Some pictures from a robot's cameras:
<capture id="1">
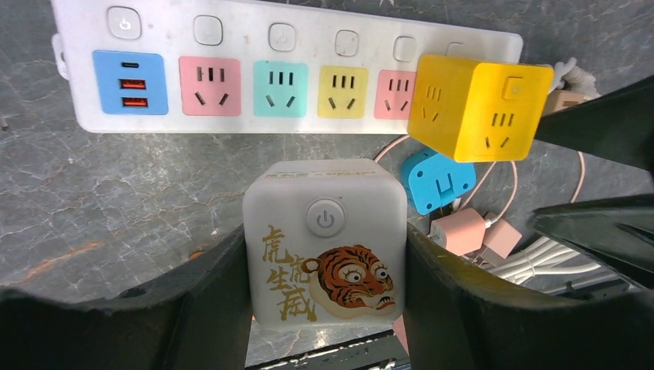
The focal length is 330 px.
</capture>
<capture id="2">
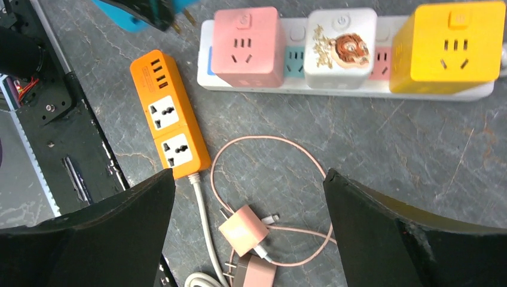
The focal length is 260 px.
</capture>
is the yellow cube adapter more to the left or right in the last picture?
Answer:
right
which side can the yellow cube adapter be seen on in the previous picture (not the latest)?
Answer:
right
